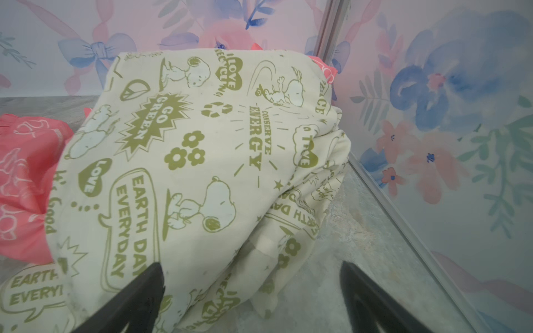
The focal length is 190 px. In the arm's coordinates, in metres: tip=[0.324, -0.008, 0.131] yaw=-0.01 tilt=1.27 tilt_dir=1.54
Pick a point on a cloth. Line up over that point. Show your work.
Cloth: pixel (204, 158)
Going straight down, the gripper lands at: (242, 318)
Offset right in the image ≈ -0.036 m
Offset up in the image ≈ 0.074 m
Image right, in the arm's axes = (cos(yaw), sin(yaw)) = (cos(-0.01), sin(-0.01)) = (1.000, -0.010)
Image up, in the arm's axes = (-sin(yaw), cos(yaw)) = (0.010, 1.000)
Move = offset right × image right + offset up × image up = -0.036 × (1.000, -0.010) + 0.074 × (0.010, 1.000) = (-0.035, 0.074) m
Target = tip + move = (0.324, -0.008) + (-0.035, 0.074) = (0.289, 0.066) m
Distance to move = √((-0.035)² + 0.074²) = 0.082 m
Lined up before the move (within 0.02 m)? 0.082 ≥ 0.02, so no
